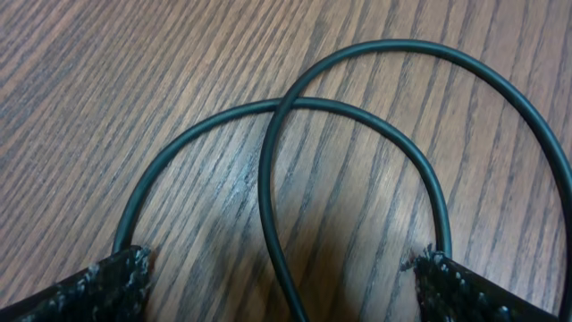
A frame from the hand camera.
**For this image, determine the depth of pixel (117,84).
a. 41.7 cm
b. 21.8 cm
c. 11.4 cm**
c

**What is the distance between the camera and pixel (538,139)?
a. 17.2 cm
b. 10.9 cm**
b

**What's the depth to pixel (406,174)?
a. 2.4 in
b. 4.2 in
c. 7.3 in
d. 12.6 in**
b

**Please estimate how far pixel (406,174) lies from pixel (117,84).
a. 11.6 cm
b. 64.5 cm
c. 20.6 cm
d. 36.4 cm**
a

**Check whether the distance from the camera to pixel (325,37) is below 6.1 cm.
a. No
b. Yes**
a

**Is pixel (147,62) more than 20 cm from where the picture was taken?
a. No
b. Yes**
a

